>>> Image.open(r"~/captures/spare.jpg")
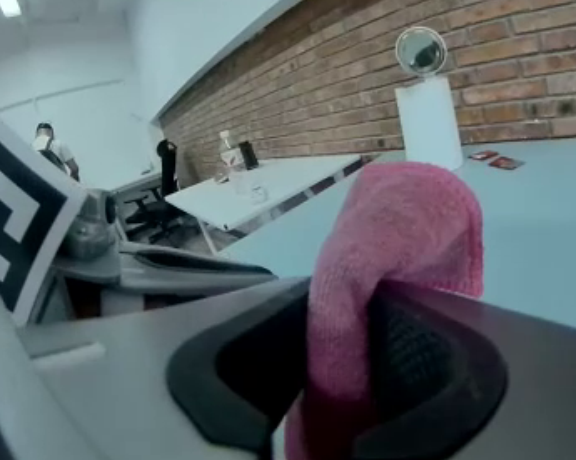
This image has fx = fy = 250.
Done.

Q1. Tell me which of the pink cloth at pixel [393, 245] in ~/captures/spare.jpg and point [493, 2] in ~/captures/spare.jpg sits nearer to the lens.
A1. The pink cloth at pixel [393, 245] in ~/captures/spare.jpg

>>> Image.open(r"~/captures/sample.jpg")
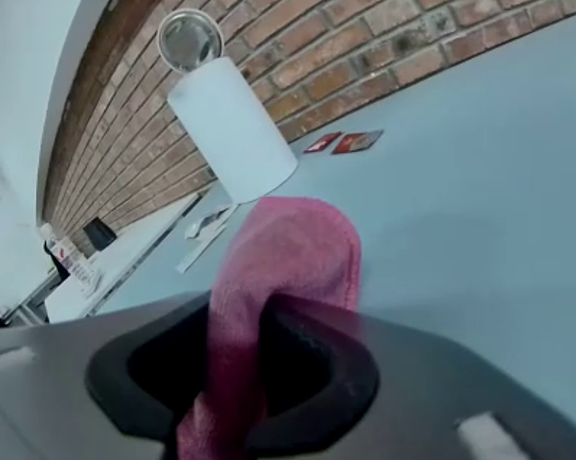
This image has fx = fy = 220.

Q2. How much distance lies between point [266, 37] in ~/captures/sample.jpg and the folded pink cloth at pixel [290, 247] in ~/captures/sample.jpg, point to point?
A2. About 19.8 in

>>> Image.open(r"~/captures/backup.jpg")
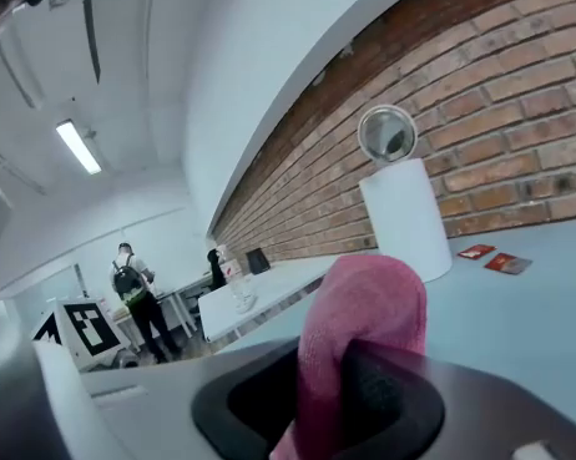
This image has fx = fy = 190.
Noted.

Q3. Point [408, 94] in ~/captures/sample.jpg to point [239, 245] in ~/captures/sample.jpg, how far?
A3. About 17.2 in

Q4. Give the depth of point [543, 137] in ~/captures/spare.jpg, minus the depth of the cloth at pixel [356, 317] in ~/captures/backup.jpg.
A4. 13.5 in

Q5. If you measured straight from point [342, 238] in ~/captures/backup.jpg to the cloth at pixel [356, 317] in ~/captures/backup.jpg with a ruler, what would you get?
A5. About 28.2 in

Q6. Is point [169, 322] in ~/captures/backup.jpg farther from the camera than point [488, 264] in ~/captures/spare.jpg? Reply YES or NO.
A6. YES

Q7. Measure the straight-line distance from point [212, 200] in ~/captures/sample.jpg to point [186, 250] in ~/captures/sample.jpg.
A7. About 7.5 in

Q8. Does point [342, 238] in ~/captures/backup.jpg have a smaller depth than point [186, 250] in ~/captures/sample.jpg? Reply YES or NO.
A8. NO

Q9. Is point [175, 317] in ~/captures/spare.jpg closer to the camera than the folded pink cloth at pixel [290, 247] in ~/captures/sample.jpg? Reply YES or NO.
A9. YES

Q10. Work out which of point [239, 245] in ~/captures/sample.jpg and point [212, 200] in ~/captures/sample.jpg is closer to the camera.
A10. Point [239, 245] in ~/captures/sample.jpg

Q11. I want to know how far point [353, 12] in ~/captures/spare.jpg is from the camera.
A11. About 25.1 in

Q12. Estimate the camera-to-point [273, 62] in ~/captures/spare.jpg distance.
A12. About 42.0 in

